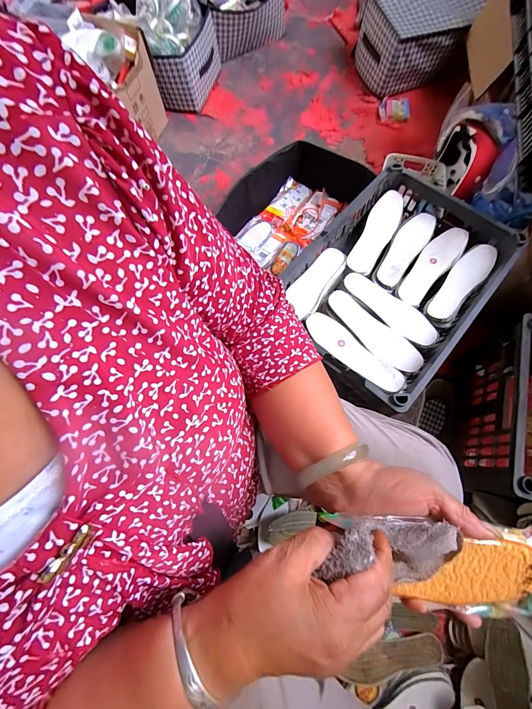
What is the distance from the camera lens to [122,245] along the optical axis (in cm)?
16.3

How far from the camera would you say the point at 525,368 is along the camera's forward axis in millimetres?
580

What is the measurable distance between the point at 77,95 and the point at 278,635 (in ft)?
0.948

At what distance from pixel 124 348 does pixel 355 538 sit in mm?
197

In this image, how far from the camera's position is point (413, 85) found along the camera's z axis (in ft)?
3.848

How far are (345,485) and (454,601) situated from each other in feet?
0.424

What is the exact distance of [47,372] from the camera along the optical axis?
142 millimetres

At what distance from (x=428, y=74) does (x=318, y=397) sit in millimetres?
1463

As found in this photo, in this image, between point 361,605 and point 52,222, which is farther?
point 361,605

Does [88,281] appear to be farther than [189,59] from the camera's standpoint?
No

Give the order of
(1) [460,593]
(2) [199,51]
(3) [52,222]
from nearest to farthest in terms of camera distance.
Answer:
1. (3) [52,222]
2. (1) [460,593]
3. (2) [199,51]

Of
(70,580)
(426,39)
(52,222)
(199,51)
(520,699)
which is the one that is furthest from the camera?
(199,51)

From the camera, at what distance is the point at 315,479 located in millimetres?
274

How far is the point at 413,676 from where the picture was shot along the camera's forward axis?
62.0cm

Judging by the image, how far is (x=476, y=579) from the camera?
25.0 cm

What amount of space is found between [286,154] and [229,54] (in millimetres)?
962

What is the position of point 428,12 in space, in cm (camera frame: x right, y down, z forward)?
(56.6, -119.1, 107.7)

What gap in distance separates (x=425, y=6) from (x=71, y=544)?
1731mm

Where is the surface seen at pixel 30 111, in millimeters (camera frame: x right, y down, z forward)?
(-97, -100, 127)

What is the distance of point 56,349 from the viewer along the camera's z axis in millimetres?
145

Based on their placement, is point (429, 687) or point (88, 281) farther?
point (429, 687)

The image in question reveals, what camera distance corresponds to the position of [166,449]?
199mm

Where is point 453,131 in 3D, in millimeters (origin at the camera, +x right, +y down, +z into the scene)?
(559, -663, 919)
